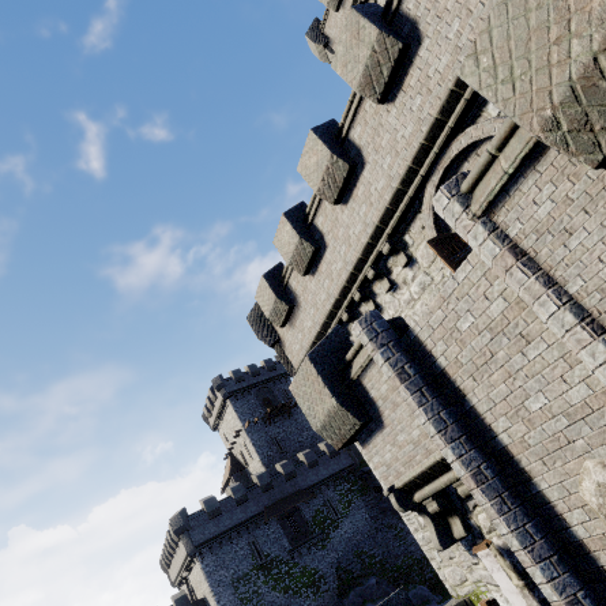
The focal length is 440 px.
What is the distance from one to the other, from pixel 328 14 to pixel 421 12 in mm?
19969

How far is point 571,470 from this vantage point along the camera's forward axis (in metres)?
5.98

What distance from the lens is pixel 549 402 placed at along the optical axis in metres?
6.05

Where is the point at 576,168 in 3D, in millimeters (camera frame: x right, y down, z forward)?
(2897, -1402, 4922)

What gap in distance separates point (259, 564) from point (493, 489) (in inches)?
1575

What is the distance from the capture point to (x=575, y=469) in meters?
5.92

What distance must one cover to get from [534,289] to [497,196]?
1232mm

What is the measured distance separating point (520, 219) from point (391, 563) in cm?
4660

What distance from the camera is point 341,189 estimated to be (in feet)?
42.2

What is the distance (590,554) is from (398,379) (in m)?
3.57

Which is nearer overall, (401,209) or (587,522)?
(587,522)

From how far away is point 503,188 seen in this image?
5.56 meters

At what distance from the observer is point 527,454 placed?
254 inches

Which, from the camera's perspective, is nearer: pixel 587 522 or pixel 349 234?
pixel 587 522

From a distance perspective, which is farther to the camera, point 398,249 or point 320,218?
point 320,218

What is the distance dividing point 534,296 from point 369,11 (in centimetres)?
886

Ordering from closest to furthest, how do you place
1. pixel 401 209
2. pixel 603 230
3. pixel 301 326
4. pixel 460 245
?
pixel 603 230, pixel 460 245, pixel 401 209, pixel 301 326

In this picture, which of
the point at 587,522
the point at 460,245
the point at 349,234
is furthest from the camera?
the point at 349,234

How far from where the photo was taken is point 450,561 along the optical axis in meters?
13.2

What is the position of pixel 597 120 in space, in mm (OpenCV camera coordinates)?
(2655, -1626, 4245)

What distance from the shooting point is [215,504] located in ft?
134

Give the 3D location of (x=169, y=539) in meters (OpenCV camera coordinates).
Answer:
(-13.82, 24.62, 42.55)

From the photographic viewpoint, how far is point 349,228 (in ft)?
43.5
